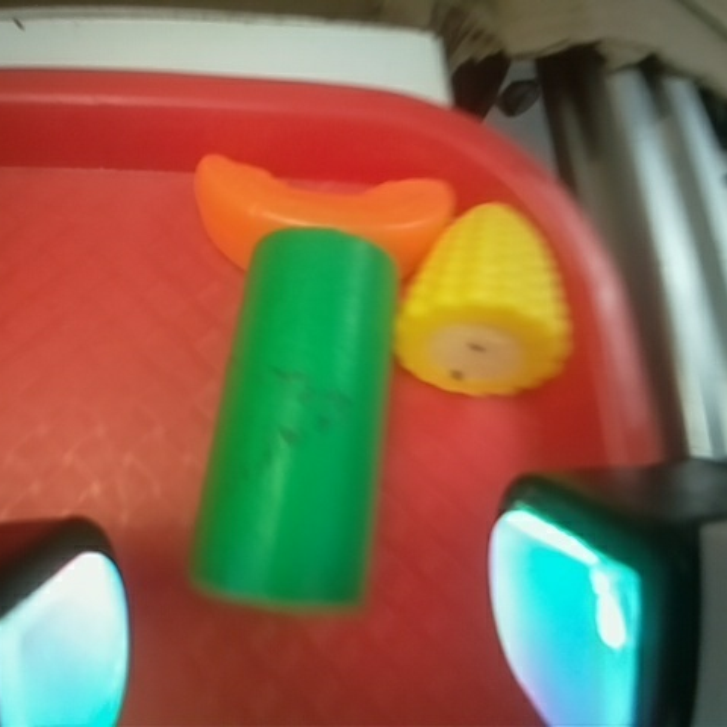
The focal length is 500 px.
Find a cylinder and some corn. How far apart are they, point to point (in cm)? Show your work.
Cylinder: at (299, 417), depth ~ 8.3 cm
Corn: at (488, 300), depth ~ 9.0 cm
Offset across the image ~ 4.0 cm
Depth offset = 9.0 - 8.3 = 0.7 cm
Distance = sqrt(offset across the image**2 + depth offset**2) = sqrt(4.0**2 + 0.7**2) = 4.1 cm
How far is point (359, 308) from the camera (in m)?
0.093
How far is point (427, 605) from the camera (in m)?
0.099
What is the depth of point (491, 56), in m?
0.146
